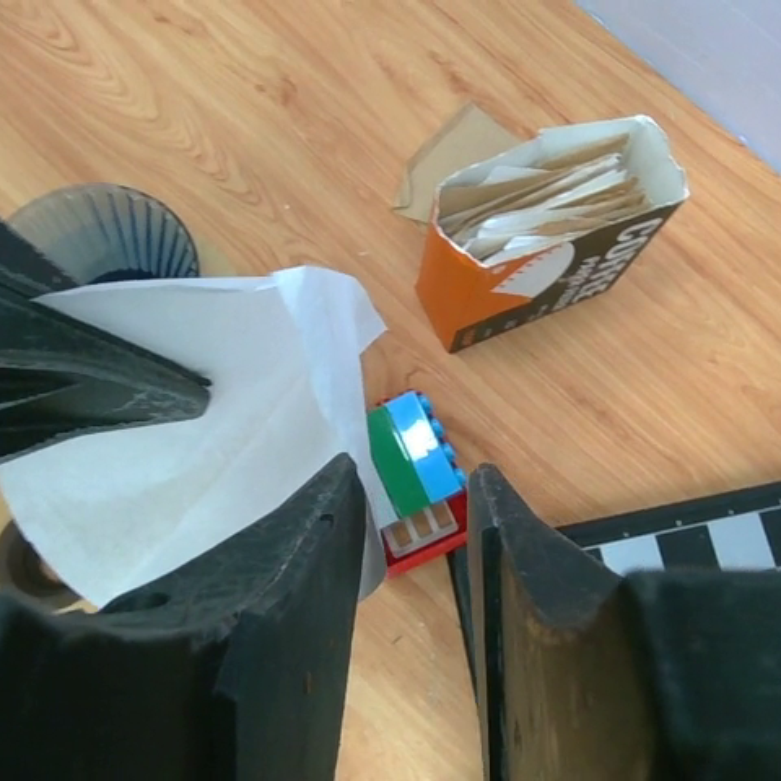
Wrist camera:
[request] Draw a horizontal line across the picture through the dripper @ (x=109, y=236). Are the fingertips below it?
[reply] Yes
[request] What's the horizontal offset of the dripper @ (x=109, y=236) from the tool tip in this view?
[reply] Left: 0.155 metres
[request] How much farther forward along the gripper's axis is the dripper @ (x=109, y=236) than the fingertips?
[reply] Around 0.187 metres
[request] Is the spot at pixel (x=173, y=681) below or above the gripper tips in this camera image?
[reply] Below
